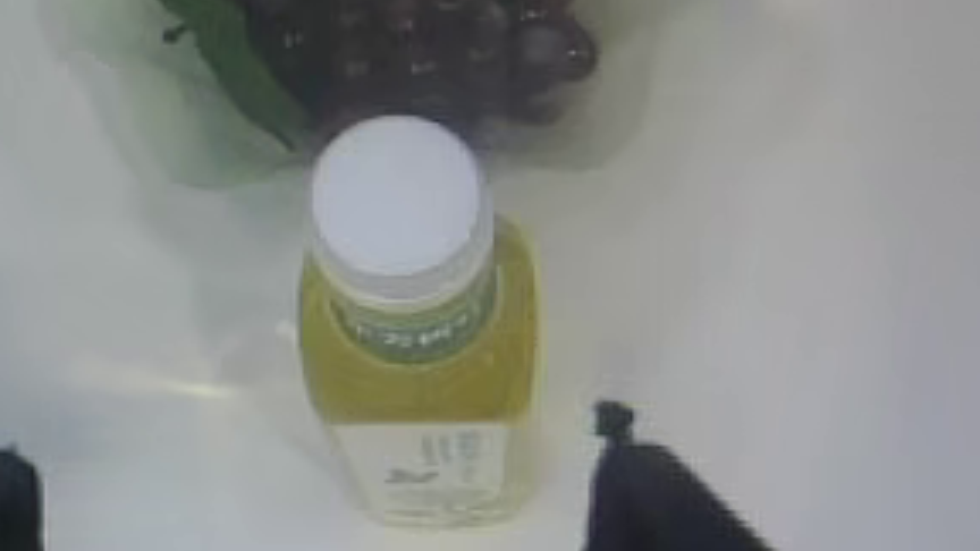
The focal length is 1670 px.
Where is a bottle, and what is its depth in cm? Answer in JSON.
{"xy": [416, 294], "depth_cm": 36.1}
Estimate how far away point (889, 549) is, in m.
0.51
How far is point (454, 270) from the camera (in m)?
0.36
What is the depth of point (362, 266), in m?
0.35
